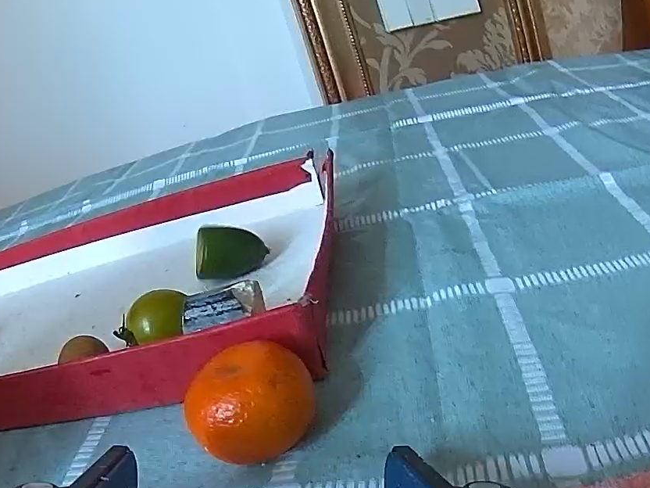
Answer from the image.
> The stray orange at (251, 398) — how wide is it in reality, in centimeters?
4.4 cm
> Which one is closer up, the stray orange at (251, 398) or the red box at (130, 377)?
the stray orange
